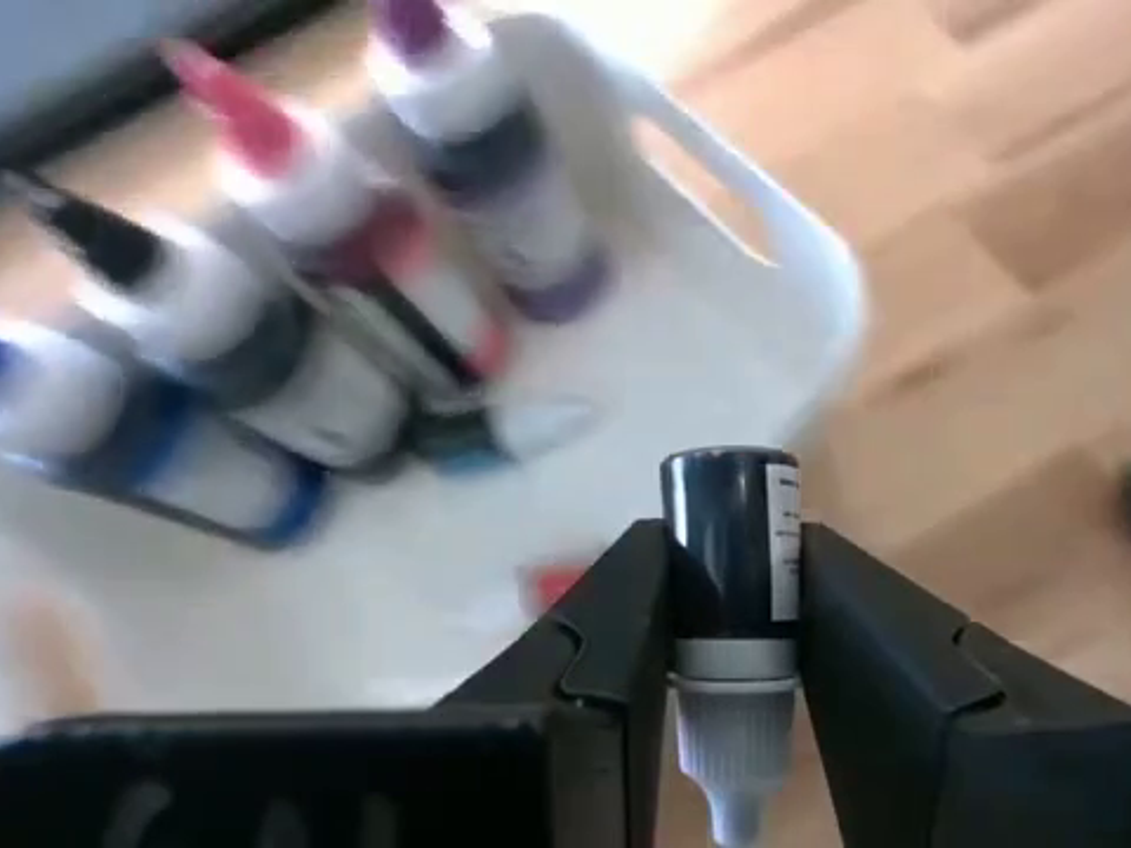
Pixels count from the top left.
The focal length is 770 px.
What is the Euclidean distance between the white tray at pixel [356, 620] and the white cap at pixel [733, 710]? -> Close to 0.172 m.
The dark food coloring bottle at pixel [222, 326] — how long is it? -> Maybe 0.100 m.
Checking: how far is the white tray at pixel [356, 620] from my camera right now? -> 0.226 m.
Check which of the white cap at pixel [733, 710] and the dark food coloring bottle at pixel [222, 326] is farther from the camera. -> The dark food coloring bottle is the more distant one.
